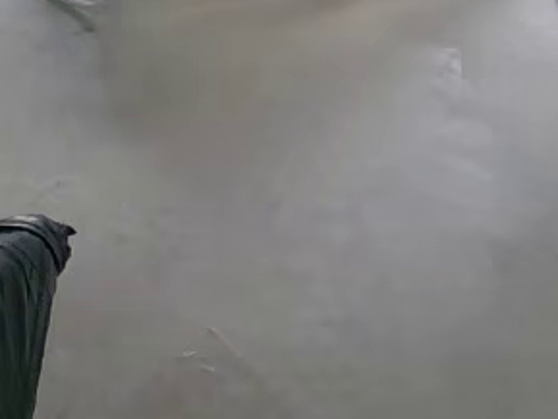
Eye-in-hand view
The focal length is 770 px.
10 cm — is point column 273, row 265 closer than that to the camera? No.
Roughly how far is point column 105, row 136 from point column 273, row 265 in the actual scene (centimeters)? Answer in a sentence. Going straight from point column 105, row 136 to point column 273, row 265 covers 7.0 cm.
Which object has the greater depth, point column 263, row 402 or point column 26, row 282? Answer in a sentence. Between point column 263, row 402 and point column 26, row 282, the more distant from the lens is point column 263, row 402.
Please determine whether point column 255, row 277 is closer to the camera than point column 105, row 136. Yes.
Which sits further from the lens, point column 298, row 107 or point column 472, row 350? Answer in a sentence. Of point column 472, row 350 and point column 298, row 107, the one farther from the camera is point column 298, row 107.
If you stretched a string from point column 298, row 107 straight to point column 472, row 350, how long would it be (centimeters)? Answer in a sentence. The direct distance between point column 298, row 107 and point column 472, row 350 works out to 9.6 cm.
